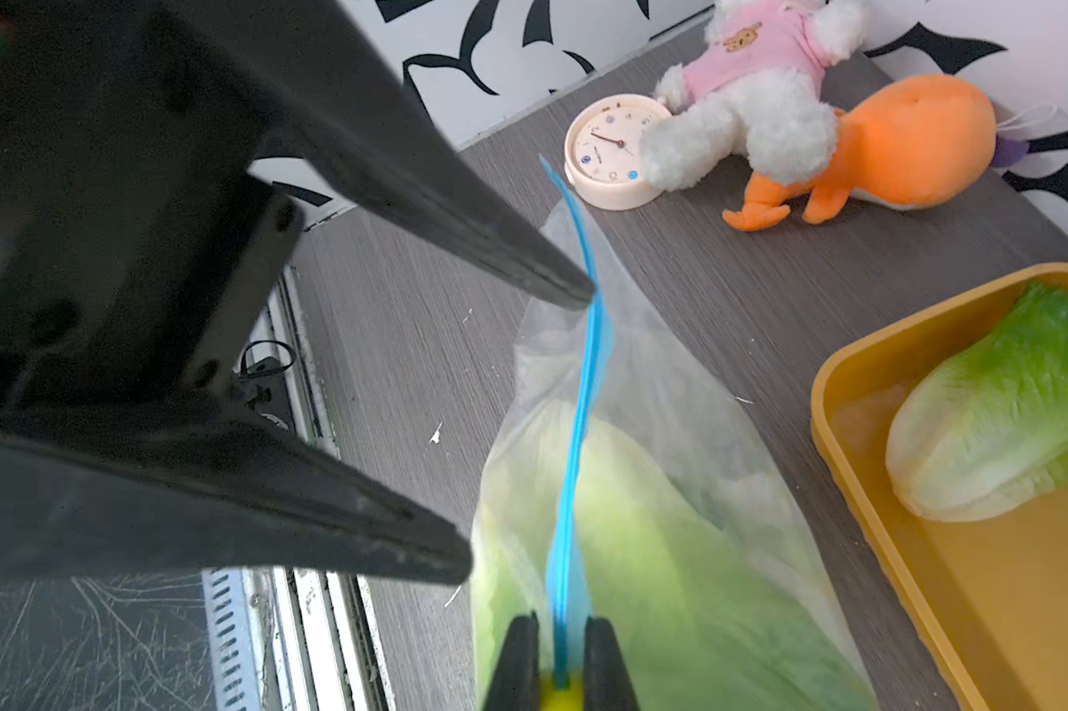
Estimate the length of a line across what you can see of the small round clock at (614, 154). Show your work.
True size ≈ 13.2 cm
Edge pixels: (608, 210), (621, 95)
Size in the image = sqrt((621 - 608)^2 + (210 - 95)^2) = 116 px
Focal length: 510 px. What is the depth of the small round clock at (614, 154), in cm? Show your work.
Depth = focal length * true size / size in the image = 510 * 13.2 / 116 = 58.0 cm
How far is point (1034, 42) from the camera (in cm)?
43.5
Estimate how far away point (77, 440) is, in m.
0.079
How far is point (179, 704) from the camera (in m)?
0.447
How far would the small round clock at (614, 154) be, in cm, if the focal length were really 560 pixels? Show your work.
Depth = focal length * true size / size in the image = 560 * 13.2 / 116 = 63.7 cm
